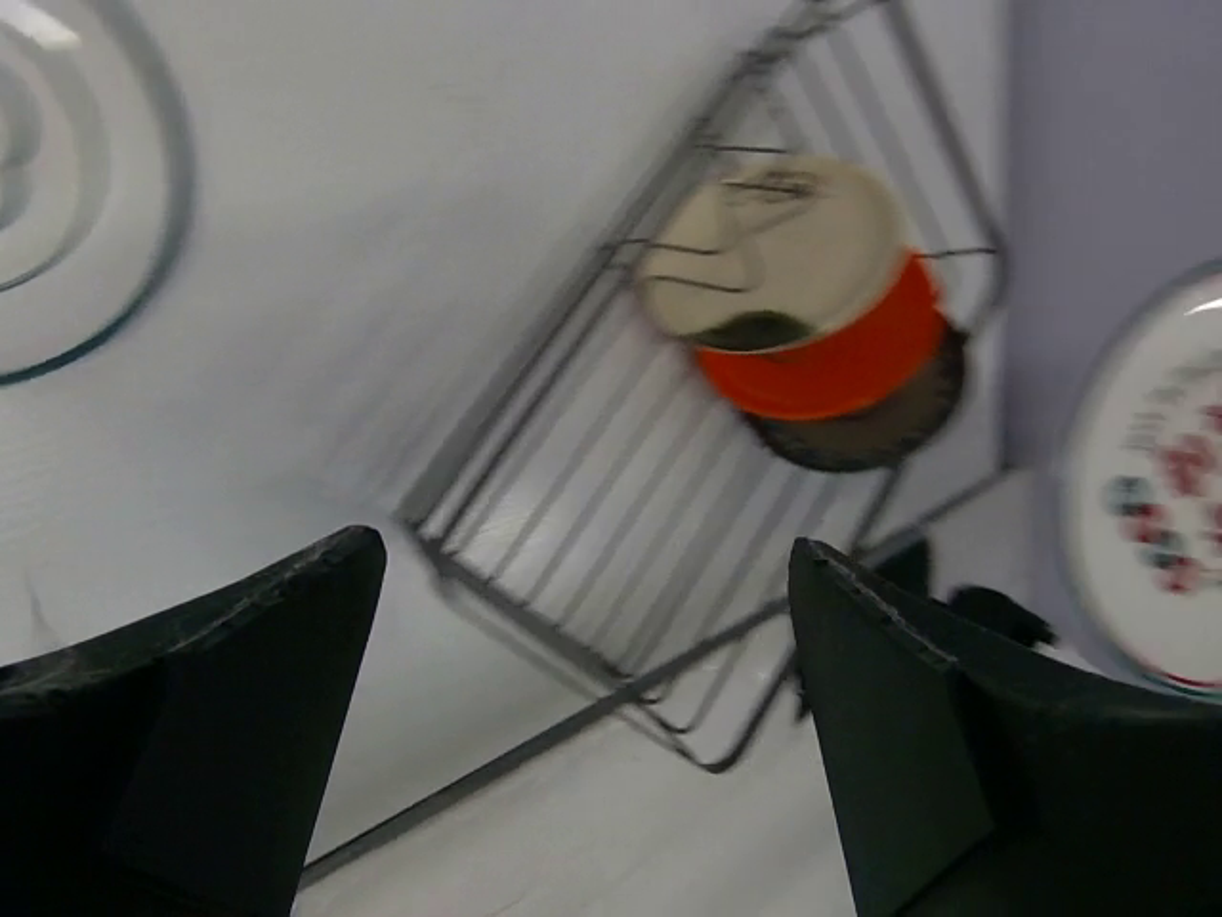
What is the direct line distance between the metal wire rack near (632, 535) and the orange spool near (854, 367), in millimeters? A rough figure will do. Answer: 184
